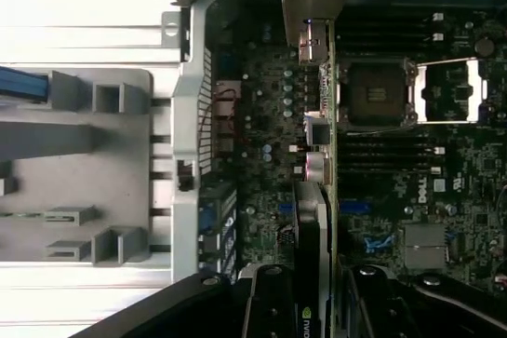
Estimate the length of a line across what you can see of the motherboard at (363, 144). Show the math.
Actual span ≈ 29.7 cm
Endpoints: (220, 140), (503, 149)
Span in pixels = sqrt((503 - 220)^2 + (149 - 140)^2) = 283 px
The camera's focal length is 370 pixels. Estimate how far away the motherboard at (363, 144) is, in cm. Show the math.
Depth = focal length * actual span / span in pixels = 370 * 29.7 / 283 = 38.8 cm
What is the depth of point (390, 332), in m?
0.07
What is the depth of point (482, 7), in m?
0.38
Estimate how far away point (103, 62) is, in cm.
39.6
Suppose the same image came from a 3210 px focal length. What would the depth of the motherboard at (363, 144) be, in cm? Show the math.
Depth = focal length * actual span / span in pixels = 3210 * 29.7 / 283 = 336.9 cm
